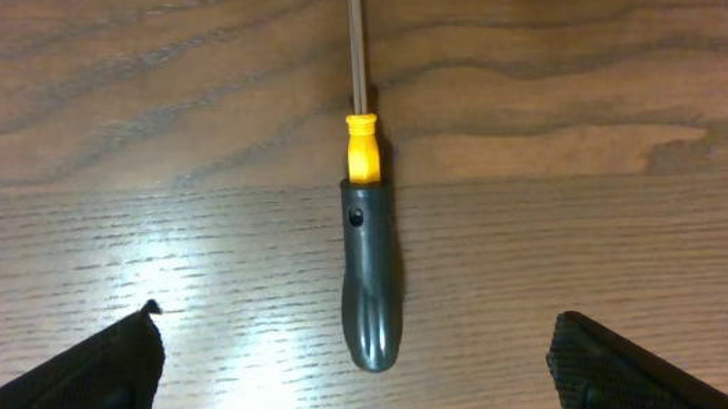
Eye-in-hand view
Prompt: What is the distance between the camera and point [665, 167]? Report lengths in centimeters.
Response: 17.5

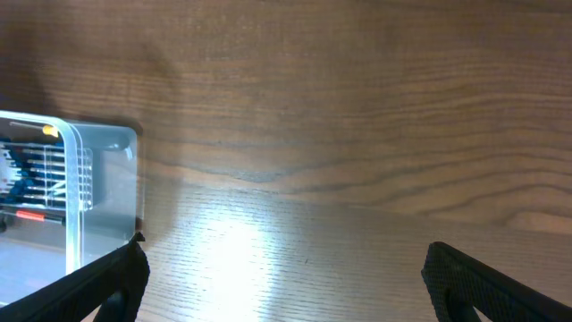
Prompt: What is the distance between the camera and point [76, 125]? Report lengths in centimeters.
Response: 23.5

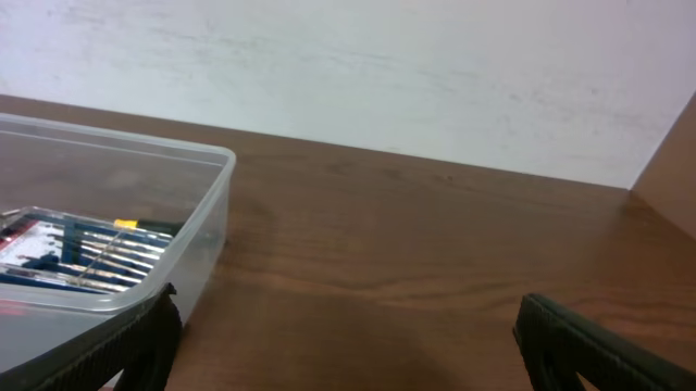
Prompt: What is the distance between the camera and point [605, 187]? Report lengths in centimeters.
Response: 64.7

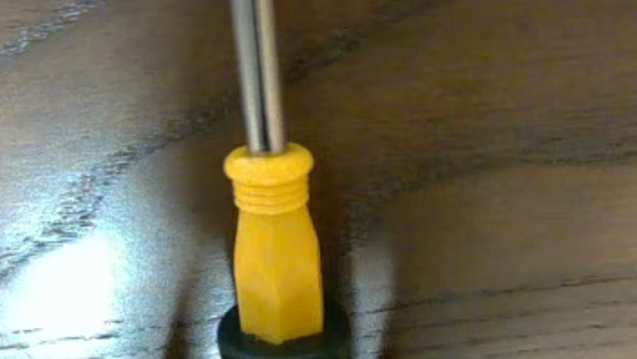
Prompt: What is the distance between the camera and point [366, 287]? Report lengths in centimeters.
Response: 8.7

